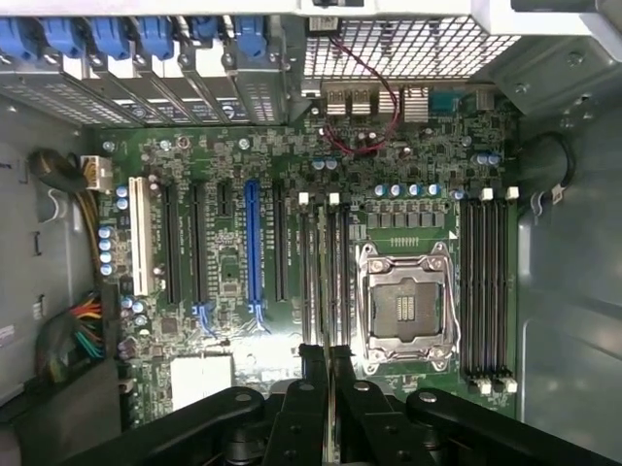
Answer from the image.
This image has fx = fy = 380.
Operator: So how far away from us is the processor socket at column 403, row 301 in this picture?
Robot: 29.8 centimetres
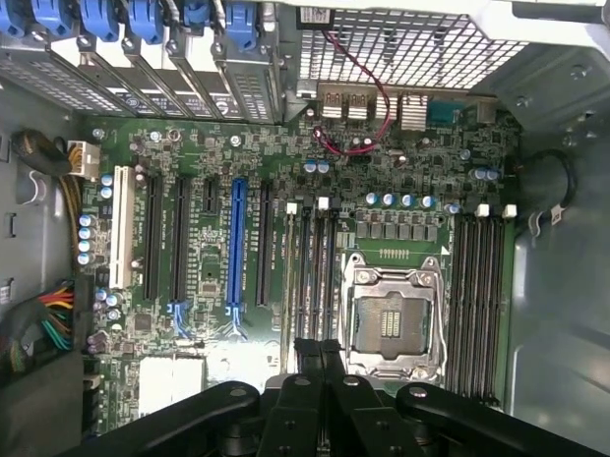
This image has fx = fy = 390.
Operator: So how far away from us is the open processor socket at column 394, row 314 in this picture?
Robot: 28.7 centimetres
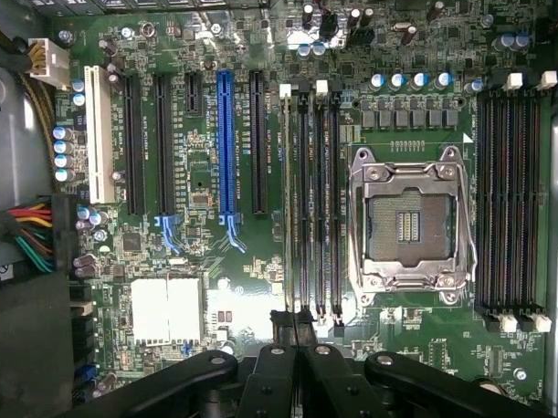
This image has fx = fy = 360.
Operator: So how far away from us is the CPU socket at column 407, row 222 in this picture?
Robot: 23.1 centimetres
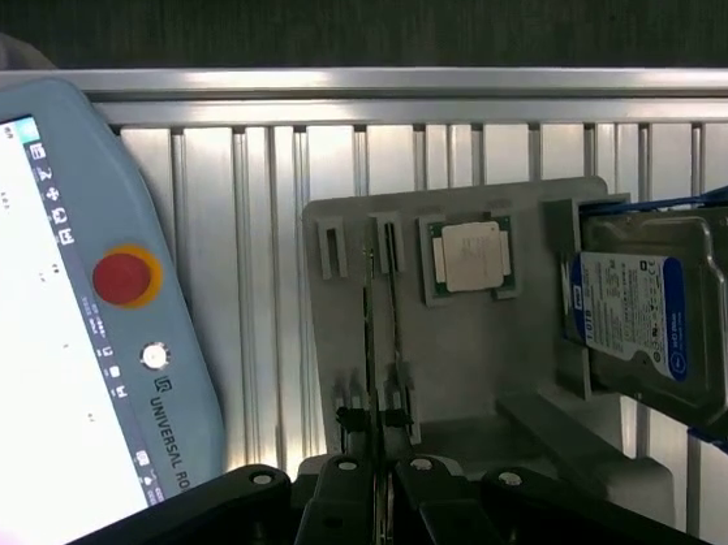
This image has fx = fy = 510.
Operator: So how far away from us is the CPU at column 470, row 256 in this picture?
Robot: 32.9 centimetres
